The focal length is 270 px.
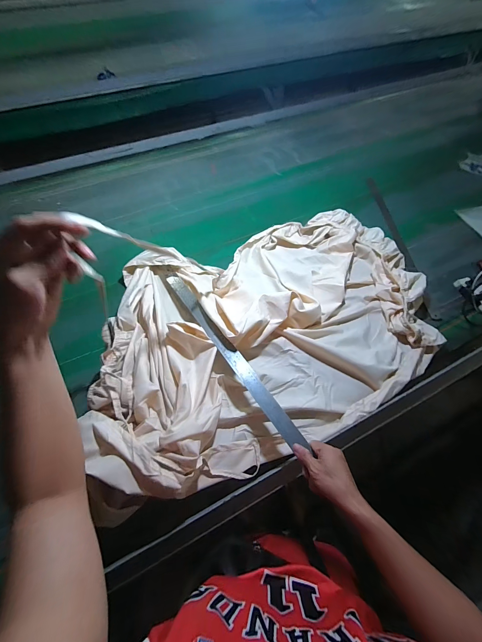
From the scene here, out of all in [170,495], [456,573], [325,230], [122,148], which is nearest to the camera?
[170,495]

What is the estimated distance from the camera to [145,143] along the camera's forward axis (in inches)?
44.47

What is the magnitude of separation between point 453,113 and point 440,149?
0.241 meters

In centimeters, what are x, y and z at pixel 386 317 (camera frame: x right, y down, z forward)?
(40.0, -0.9, 73.8)

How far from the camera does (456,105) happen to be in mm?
1227

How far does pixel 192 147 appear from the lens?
47.28 inches

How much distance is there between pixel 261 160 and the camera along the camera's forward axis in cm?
106.3

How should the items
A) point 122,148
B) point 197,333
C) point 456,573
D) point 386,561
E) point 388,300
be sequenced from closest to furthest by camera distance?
point 386,561 < point 197,333 < point 388,300 < point 122,148 < point 456,573

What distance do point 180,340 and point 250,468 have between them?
1.056 ft

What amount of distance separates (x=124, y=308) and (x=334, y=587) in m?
0.674

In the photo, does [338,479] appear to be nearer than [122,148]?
Yes

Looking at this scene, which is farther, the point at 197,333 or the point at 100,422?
the point at 197,333

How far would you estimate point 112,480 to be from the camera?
18.62 inches

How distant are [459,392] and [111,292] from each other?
1.694 m

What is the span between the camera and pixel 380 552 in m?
0.402

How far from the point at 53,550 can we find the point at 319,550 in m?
0.627

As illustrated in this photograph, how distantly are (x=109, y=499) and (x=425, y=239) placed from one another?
112.6cm

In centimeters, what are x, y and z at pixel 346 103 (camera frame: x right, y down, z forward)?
(50.8, -105.1, 129.6)

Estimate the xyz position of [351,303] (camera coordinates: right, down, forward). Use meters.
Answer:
(0.317, -0.050, 0.773)

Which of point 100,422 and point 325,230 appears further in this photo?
point 325,230

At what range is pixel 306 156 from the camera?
44.28 inches

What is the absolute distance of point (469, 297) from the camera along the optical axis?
0.770 metres

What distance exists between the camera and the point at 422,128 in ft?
4.018
